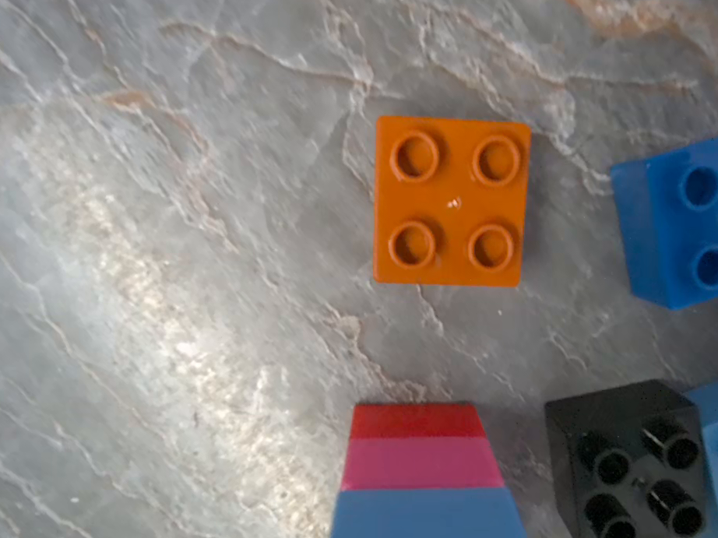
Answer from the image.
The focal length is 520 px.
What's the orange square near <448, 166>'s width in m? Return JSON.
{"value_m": 0.031}

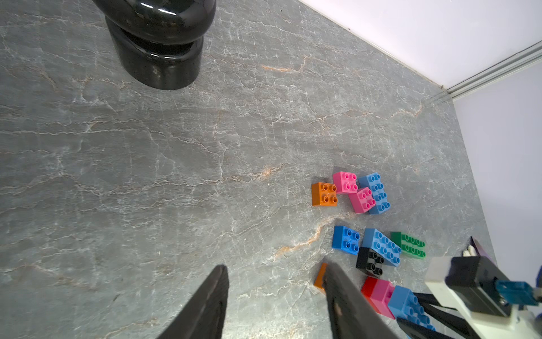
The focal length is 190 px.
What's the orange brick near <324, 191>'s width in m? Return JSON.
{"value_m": 0.037}

